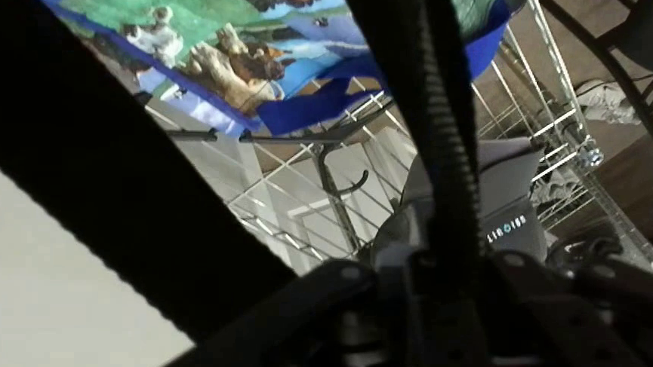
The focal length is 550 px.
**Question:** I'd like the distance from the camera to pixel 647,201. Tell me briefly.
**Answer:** About 3506 millimetres from the camera.

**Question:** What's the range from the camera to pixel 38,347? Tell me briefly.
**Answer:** Maybe 619 millimetres.

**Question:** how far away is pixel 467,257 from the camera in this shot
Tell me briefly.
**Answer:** About 129 millimetres.

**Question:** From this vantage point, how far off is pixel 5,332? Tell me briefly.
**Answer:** 607 millimetres or so.

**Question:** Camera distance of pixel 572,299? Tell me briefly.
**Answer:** Maybe 105 millimetres.

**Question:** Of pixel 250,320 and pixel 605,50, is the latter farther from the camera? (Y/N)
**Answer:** Y

